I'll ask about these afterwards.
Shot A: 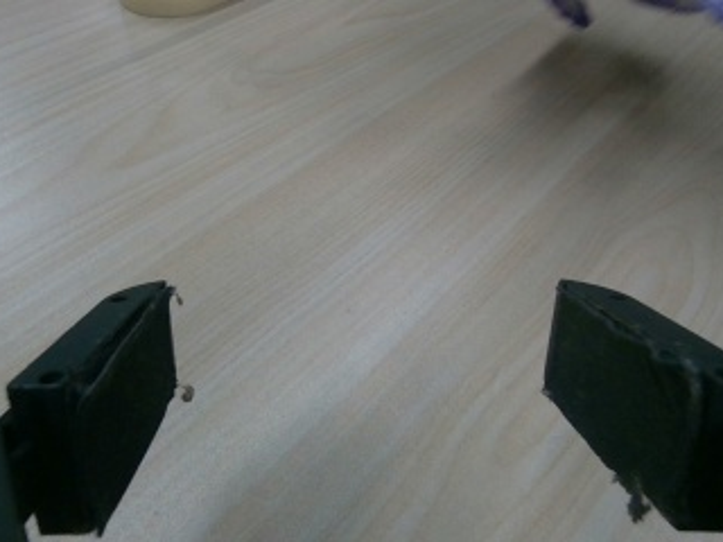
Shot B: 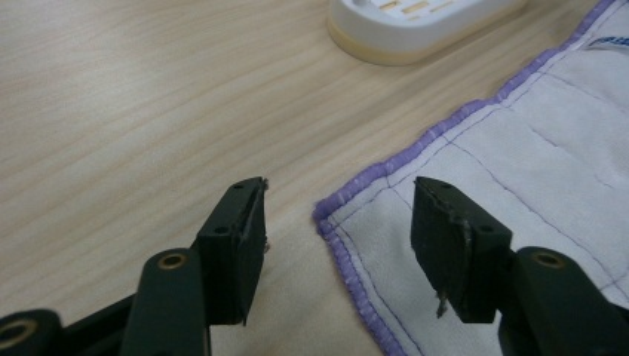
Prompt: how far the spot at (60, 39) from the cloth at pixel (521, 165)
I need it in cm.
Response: Approximately 24.5 centimeters

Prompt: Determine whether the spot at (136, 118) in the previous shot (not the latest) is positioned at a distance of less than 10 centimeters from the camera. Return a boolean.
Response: False

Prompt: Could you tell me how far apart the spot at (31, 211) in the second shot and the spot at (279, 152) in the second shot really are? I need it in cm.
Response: Approximately 9.8 centimeters

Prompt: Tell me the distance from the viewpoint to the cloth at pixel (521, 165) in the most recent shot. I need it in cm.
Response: Approximately 15.2 centimeters

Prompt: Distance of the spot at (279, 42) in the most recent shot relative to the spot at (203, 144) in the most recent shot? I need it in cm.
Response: Approximately 8.1 centimeters

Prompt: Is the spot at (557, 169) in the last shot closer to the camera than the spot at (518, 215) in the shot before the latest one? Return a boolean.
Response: True

